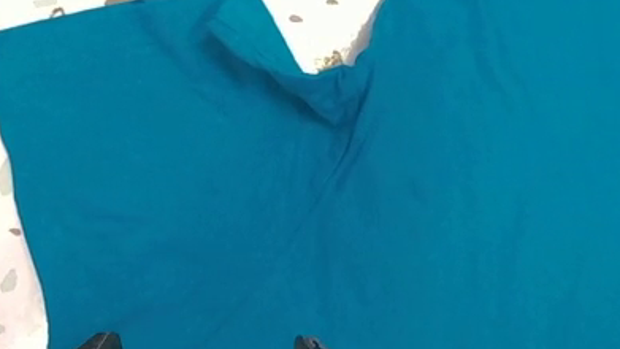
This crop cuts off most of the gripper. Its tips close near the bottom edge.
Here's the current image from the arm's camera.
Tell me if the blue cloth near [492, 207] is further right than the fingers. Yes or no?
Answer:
Yes
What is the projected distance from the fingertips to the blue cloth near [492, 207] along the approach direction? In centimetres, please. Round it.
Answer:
13
